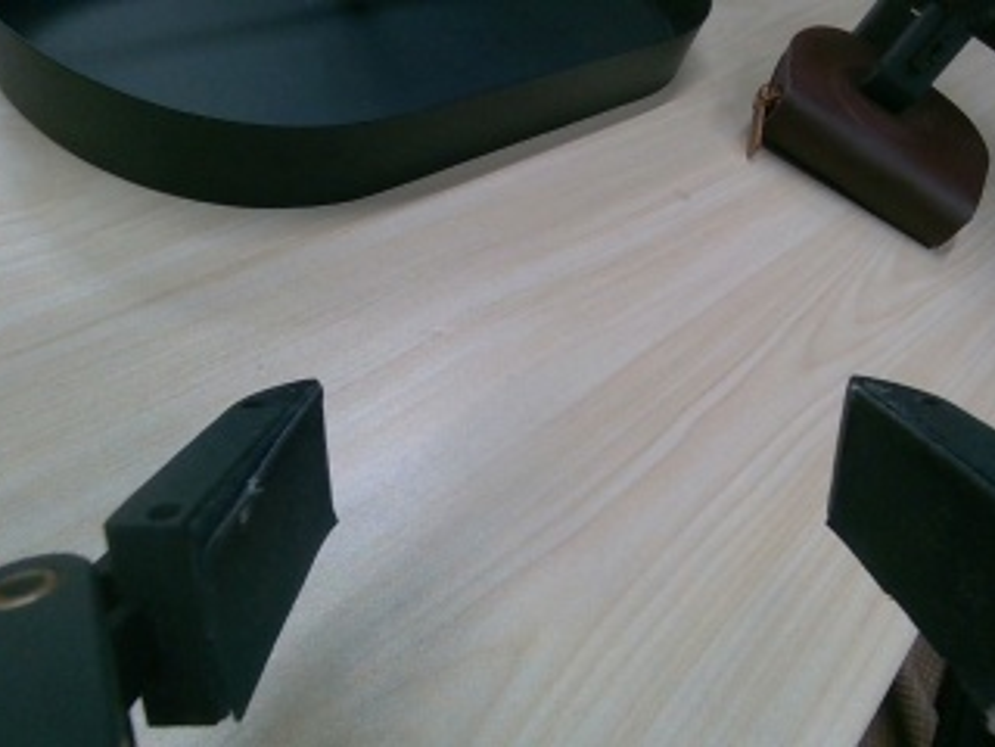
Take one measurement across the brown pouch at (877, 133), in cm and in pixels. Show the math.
Real size ≈ 10.0 cm
Opposite edges: (773, 79), (980, 187)
Size in pixels = sqrt((980 - 773)^2 + (187 - 79)^2) = 233 px
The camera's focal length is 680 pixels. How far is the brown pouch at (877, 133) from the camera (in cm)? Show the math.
Depth = focal length * real size / size in pixels = 680 * 10.0 / 233 = 29.2 cm
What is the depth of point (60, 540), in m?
0.13
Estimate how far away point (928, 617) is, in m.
0.08
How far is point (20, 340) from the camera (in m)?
0.15
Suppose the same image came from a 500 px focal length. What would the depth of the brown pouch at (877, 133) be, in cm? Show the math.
Depth = focal length * real size / size in pixels = 500 * 10.0 / 233 = 21.5 cm
